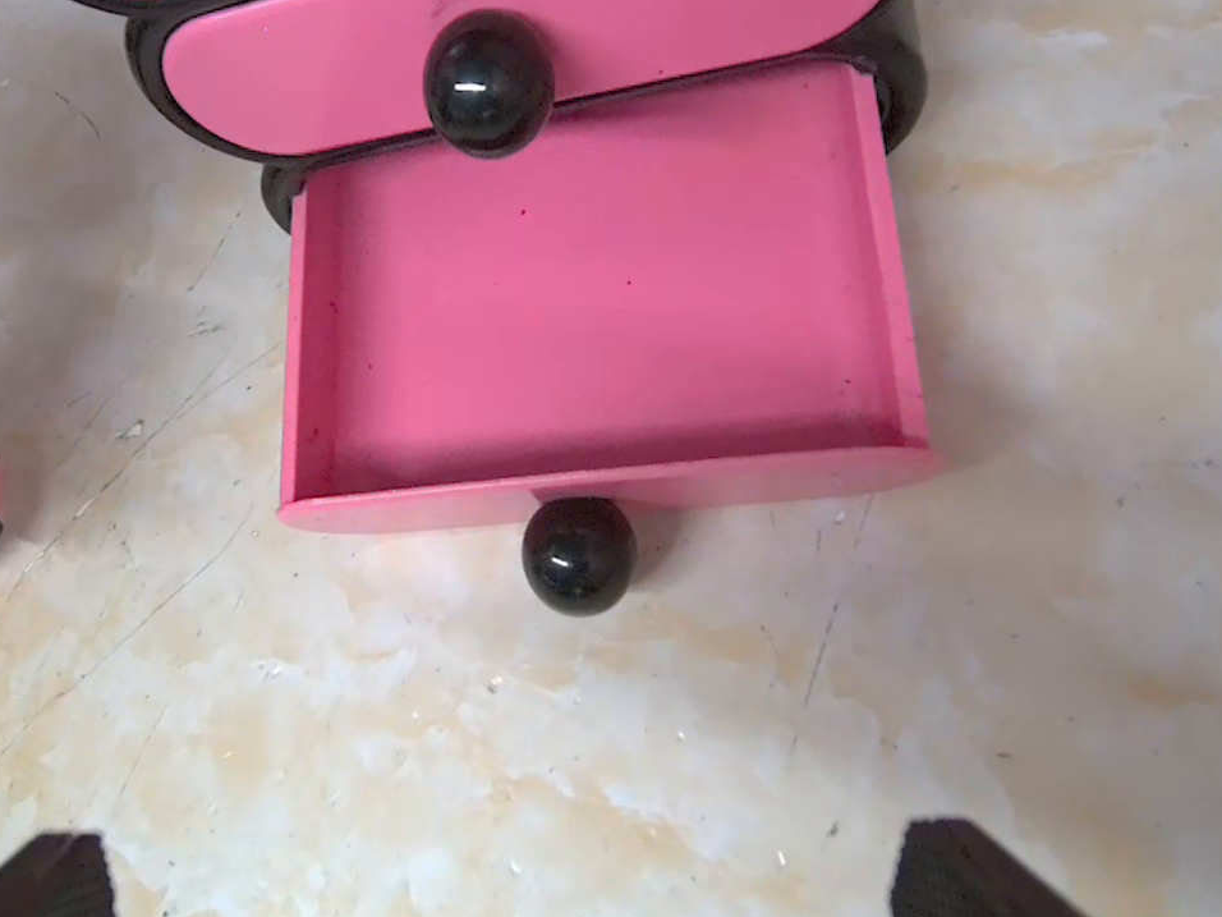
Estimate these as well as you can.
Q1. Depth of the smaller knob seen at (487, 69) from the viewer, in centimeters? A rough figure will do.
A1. Its depth is about 19 centimeters.

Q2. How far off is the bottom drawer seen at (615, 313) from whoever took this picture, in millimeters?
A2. 267 millimeters.

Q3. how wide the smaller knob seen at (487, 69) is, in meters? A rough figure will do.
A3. My estimate is 0.03 meters.

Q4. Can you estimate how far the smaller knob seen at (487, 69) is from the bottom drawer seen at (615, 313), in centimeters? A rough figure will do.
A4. The distance is about 9 centimeters.

